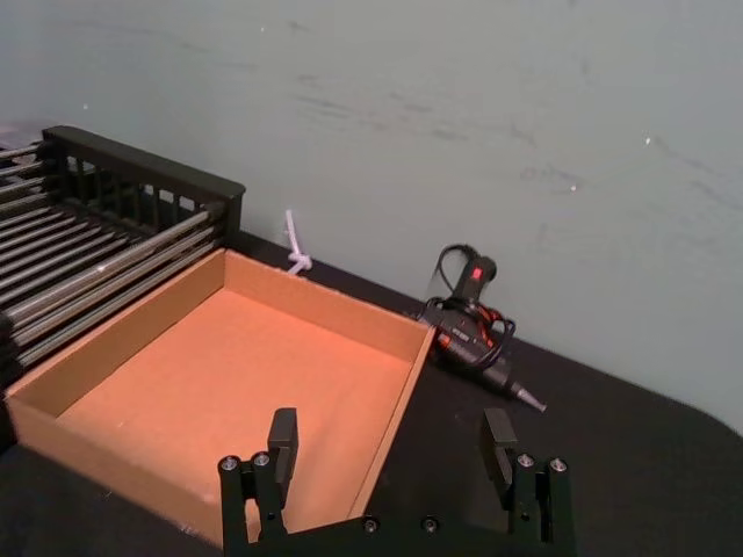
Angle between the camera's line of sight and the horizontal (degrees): 31 deg
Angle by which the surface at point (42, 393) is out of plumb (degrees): 1 deg
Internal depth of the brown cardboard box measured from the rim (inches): 1.5 in
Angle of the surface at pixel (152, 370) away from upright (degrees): 89 deg
